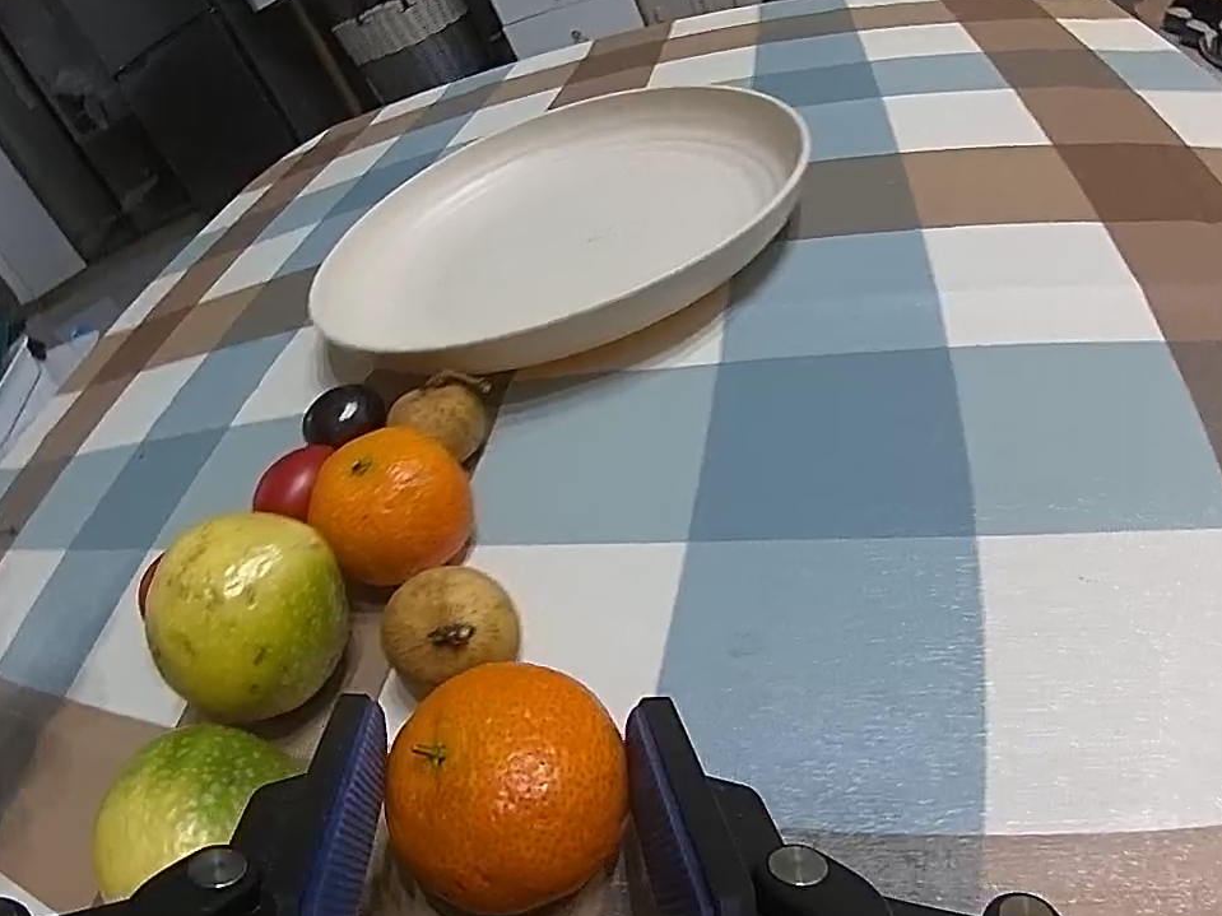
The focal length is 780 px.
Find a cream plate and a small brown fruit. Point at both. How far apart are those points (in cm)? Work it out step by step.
Cream plate: pixel (576, 224), depth ≈ 32.8 cm
Small brown fruit: pixel (449, 622), depth ≈ 17.2 cm
Gap across the image ≈ 16.2 cm
Depth gap = 32.8 - 17.2 = 15.6 cm
Distance = √(gap across the image² + depth gap²) = √(16.2² + 15.6²) = 22.5 cm
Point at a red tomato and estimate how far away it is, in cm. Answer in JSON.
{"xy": [286, 489], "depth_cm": 22.9}
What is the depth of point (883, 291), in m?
0.226
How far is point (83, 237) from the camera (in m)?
3.475
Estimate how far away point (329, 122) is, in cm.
263.6
